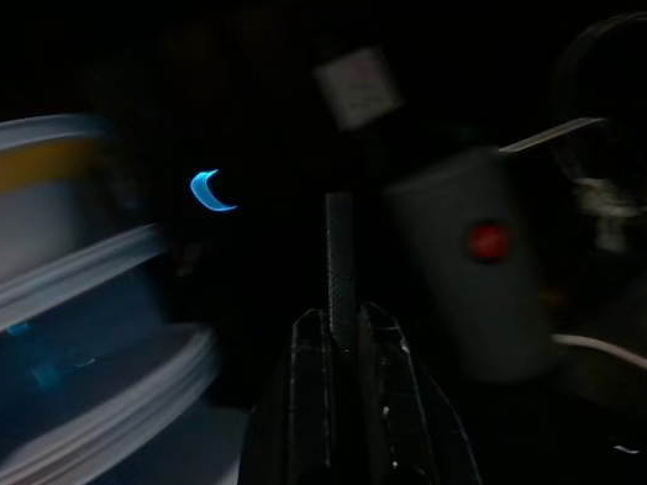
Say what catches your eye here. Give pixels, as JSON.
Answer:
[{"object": "thin grey handle", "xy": [337, 254]}]

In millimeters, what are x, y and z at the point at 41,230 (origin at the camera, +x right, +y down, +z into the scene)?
(-185, -8, 321)

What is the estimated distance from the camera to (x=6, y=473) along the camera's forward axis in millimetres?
299

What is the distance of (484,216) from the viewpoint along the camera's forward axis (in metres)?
0.52

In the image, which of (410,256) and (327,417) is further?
(410,256)

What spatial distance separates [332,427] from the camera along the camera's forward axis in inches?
2.80

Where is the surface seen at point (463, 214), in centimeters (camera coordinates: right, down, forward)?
(14.3, -3.0, 52.0)

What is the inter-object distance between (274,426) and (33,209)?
312 millimetres

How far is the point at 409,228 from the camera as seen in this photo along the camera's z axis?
54.2 cm

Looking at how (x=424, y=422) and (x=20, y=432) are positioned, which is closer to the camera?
(x=424, y=422)

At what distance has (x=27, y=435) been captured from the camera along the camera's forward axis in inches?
12.62

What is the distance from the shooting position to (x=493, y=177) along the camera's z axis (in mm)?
528

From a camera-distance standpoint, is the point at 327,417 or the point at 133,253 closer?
the point at 327,417

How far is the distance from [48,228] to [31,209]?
0.02 m

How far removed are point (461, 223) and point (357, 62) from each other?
238 mm

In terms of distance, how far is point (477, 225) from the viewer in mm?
522

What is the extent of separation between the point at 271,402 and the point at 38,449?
0.992 feet

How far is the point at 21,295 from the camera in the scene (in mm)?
293
